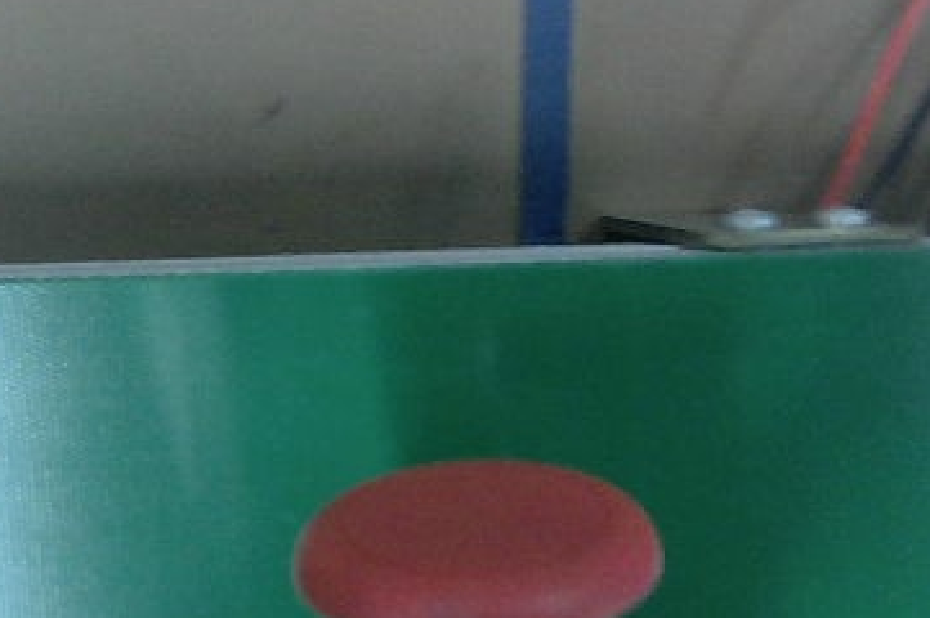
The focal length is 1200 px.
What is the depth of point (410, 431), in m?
0.185
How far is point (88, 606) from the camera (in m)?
0.189
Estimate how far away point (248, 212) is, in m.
0.248
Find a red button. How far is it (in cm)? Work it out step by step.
Pixel: (470, 565)
Opposite edges: (297, 567), (660, 567)
Apparent size = 660 − 297 = 363 px
Physical size ≈ 4.2 cm
Depth = focal length × physical size / apparent size = 1200 × 4.2 / 363 = 13.9 cm
